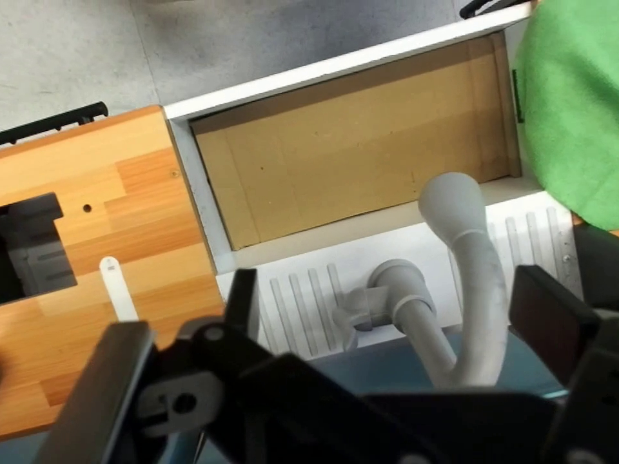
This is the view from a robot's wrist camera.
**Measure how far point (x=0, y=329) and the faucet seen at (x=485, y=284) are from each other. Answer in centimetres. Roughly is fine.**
About 44 centimetres, straight-line.

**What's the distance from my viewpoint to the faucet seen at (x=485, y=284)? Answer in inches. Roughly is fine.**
Somewhere near 9 inches.

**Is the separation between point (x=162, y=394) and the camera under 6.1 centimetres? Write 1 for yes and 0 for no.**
0

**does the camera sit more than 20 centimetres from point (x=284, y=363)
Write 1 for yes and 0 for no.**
0

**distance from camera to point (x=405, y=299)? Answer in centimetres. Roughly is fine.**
37 centimetres from the camera.

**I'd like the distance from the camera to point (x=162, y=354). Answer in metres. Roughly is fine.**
The depth is 0.11 metres.

